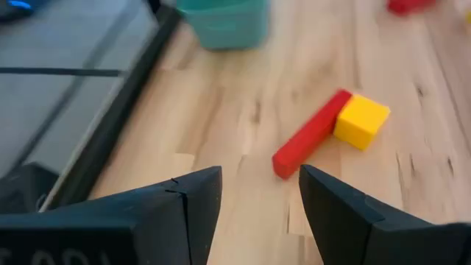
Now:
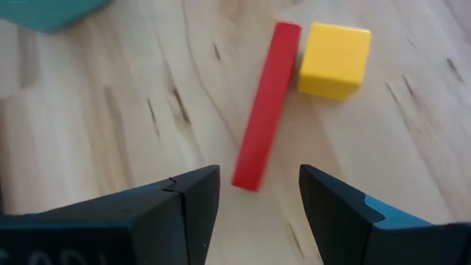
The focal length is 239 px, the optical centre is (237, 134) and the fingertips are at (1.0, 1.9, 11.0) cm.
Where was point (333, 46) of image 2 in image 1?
[363, 109]
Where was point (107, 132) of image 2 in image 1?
[208, 108]
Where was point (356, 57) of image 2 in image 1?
[375, 119]
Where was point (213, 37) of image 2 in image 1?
[295, 86]
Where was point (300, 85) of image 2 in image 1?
[335, 129]
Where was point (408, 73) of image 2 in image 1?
[415, 153]
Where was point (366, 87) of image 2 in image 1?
[380, 147]
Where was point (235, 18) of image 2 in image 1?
[314, 81]
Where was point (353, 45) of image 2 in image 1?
[376, 112]
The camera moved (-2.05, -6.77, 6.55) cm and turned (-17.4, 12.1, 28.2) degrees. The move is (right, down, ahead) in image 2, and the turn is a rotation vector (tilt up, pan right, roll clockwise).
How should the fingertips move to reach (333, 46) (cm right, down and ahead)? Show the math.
In image 1: (363, 109)
Lens distortion: small
Without the rotation = (363, 109) rotated by (17.4, -12.1, -28.2) degrees = (271, -10)
Shift in x = 271 - 333 = -62 px
Pixels from centre = 271 - 237 = 34 px
Depth = (focal length * move right - pixels from centre * move ahead) / shift = (239 * (-2.05) - 34 * 6.55) / (-62) = (-489.95 - 222.7) / (-62) = -712.65 / (-62) = 11.5 cm
Right of the camera = (x - centre x) * depth / focal length = (333 - 237) * 11.5 / 239 = 4.6 cm
Down from the camera = (y - centre y) * depth / focal length = (46 - 134) * 11.5 / 239 = -4.2 cm
Offset = (right, down, depth) - fingertips = (4.6, -4.2, 11.5) - (1.0, 1.9, 11.0) = (3.6, -6.1, 0.5) cm
Is that point where the fingertips would close? no
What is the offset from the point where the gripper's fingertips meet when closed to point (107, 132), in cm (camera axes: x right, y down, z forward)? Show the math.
In image 1: (208, 108)
Lens distortion: small
Without the rotation = (208, 108) rotated by (17.4, -12.1, -28.2) degrees = (123, 62)
Shift in y = 62 - 132 = -70 px
Pixels from centre = 62 - 134 = -72 px
Depth = (focal length * move down - pixels from centre * move ahead) / shift = (239 * (-6.77) - (-72) * 6.55) / (-70) = (-1618.03 - (-471.6)) / (-70) = -1146.43 / (-70) = 16.4 cm
Right of the camera ≈ -9.1 cm
Down from the camera ≈ -0.1 cm
Offset = (right, down, depth) - fingertips = (-9.1, -0.1, 16.4) - (1.0, 1.9, 11.0) = (-10.1, -2.0, 5.4) cm
Is that point where the fingertips would close? no
